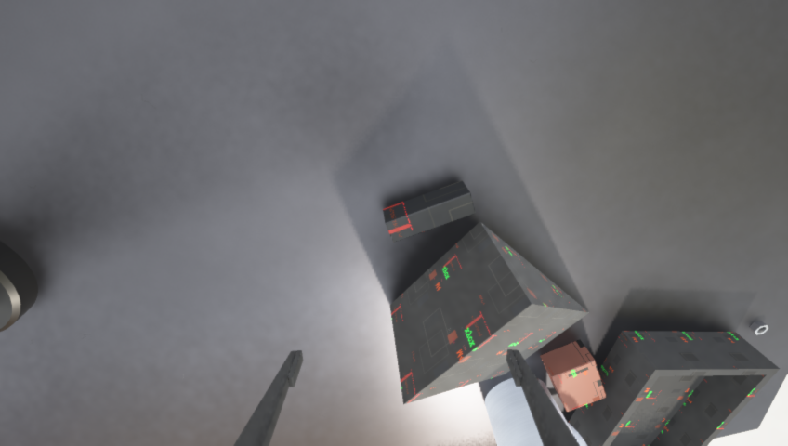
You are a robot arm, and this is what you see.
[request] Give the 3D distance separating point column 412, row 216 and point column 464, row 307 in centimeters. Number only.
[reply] 7.1
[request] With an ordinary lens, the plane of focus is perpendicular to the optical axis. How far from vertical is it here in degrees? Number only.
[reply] 59
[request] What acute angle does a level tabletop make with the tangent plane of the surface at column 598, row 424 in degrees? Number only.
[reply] 90
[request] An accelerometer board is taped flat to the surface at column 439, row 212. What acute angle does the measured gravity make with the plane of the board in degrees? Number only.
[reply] 90
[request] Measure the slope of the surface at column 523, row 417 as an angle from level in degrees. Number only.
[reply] 88
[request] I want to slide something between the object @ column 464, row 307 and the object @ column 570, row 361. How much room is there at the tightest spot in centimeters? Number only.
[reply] 0.8
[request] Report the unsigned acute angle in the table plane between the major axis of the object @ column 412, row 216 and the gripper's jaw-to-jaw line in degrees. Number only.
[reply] 18
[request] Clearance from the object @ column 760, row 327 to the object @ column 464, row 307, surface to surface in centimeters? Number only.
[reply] 19.5
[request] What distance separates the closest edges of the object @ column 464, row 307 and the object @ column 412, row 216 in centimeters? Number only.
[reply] 2.3
